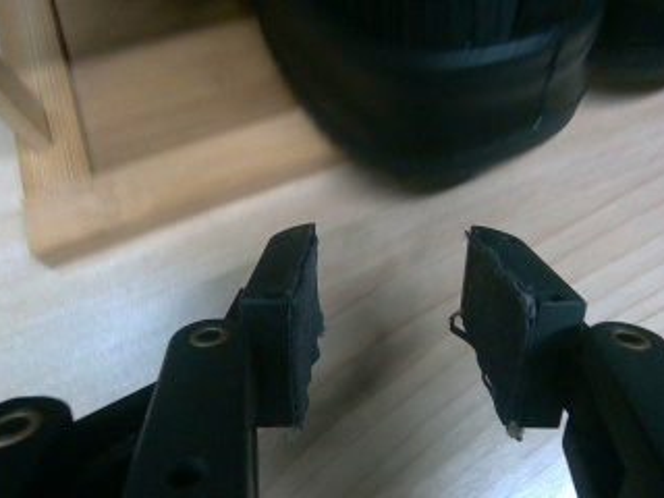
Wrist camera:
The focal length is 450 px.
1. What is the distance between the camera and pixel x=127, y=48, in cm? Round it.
Close to 17 cm.
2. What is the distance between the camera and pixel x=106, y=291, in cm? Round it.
Close to 13 cm.
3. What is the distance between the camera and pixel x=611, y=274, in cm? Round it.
Close to 14 cm.
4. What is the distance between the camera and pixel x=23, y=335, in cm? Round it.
Close to 13 cm.
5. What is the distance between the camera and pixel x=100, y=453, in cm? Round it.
Close to 6 cm.
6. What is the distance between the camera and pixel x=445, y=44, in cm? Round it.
Close to 10 cm.
